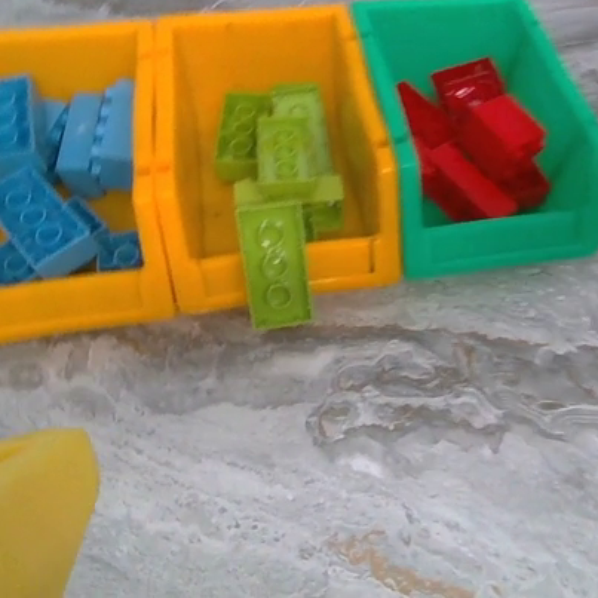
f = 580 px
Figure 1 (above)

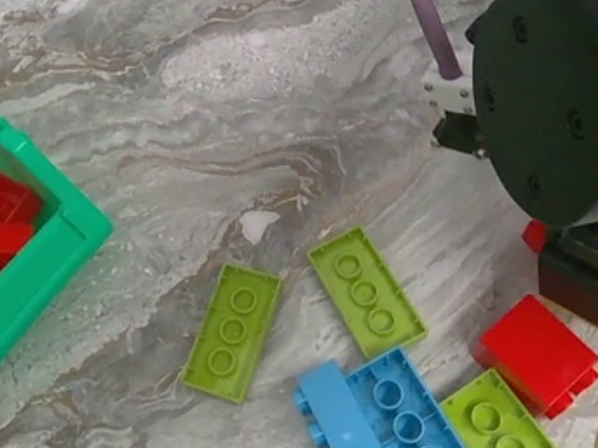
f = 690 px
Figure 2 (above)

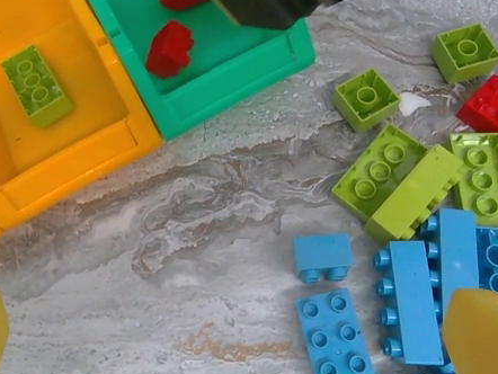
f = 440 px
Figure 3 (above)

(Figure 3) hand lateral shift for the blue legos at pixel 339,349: 2.5 inches to the right
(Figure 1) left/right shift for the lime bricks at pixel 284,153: 2.3 inches to the left
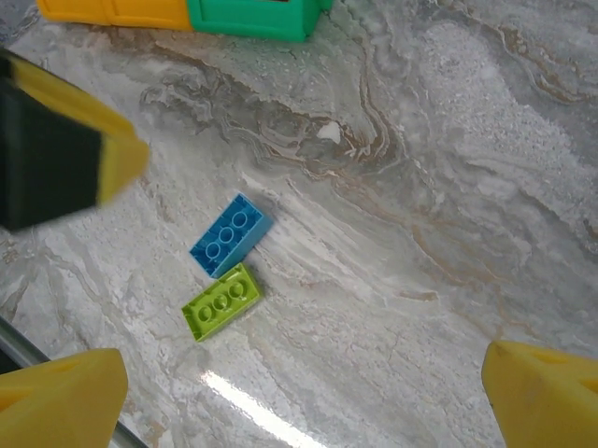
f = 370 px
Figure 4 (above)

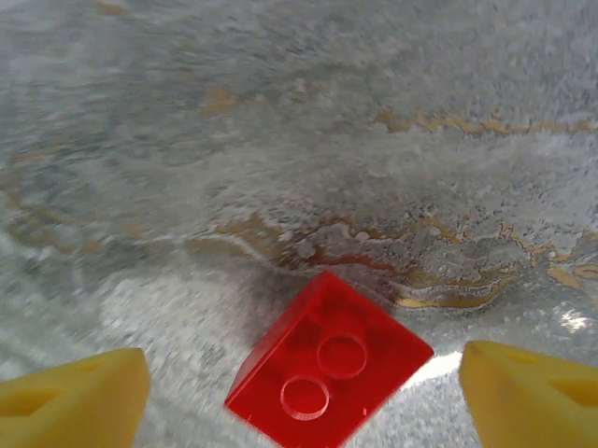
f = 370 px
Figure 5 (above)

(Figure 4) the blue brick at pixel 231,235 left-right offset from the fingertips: 2.2 inches to the left
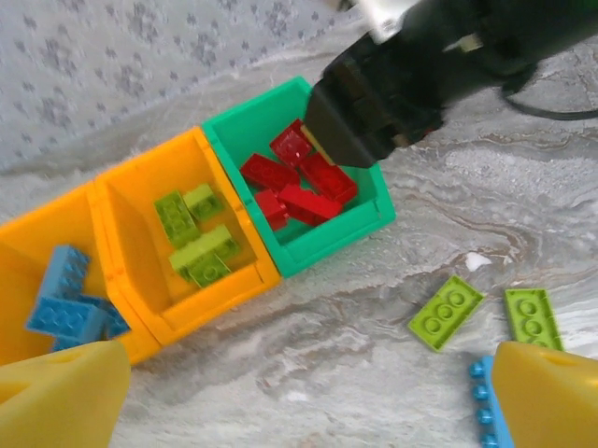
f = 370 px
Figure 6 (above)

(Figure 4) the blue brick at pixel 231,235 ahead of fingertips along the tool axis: 7.7 inches
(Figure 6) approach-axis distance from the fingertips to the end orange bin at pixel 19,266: 9.5 inches
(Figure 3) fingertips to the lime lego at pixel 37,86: 11.6 inches
